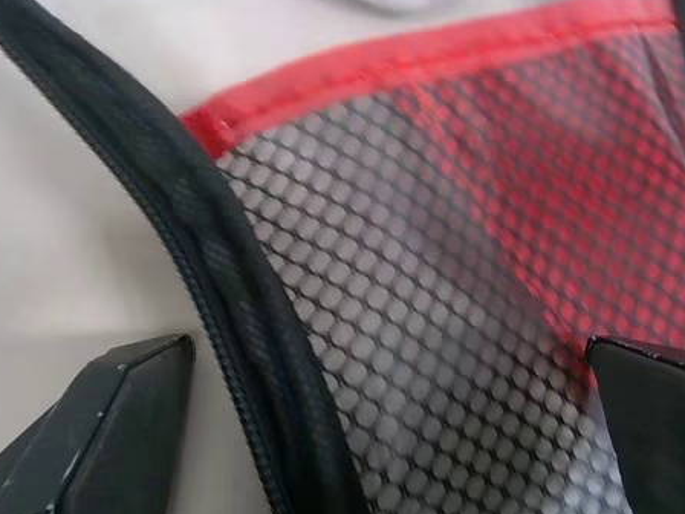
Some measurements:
1. What is the Euclidean distance between pixel <331, 436> and pixel <283, 182>?
Options: 0.042 meters | 0.090 meters
0.042 meters
2. Depth estimate for pixel <386, 217>, please.
Options: 0.060 meters | 0.104 meters
0.104 meters
3. Can you tell how much farther the camera is from pixel <283, 182> than from pixel <664, 458>?
Options: 0.059 meters | 0.037 meters | 0.023 meters | 0.096 meters
0.023 meters
4. Could you tell me how far apart pixel <502, 150> and pixel <386, 217> really are?
Options: 0.018 meters | 0.031 meters
0.031 meters
5. Depth estimate for pixel <331, 436>, please.
Options: 0.081 meters | 0.153 meters | 0.043 meters | 0.023 meters
0.081 meters
6. Tell me the distance from the viewpoint to pixel <502, 150>.
Options: 0.119 meters | 0.057 meters
0.119 meters
